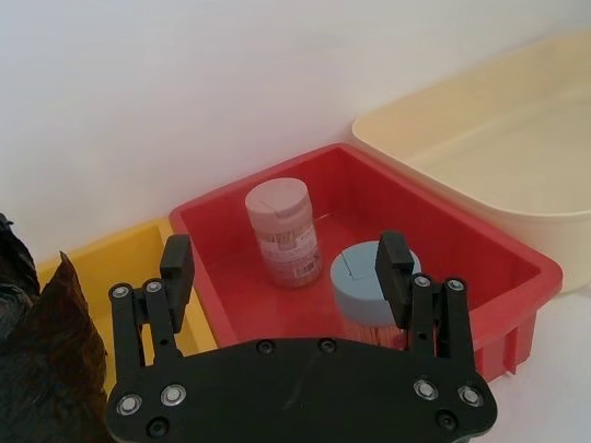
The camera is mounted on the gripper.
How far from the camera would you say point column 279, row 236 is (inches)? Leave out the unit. 13.5
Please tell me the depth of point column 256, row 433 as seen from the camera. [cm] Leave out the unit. 9.8
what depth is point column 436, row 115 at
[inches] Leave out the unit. 20.3
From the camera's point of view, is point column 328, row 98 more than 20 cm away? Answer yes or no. Yes
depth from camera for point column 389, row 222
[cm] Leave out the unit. 38.5
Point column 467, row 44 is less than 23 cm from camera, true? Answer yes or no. No
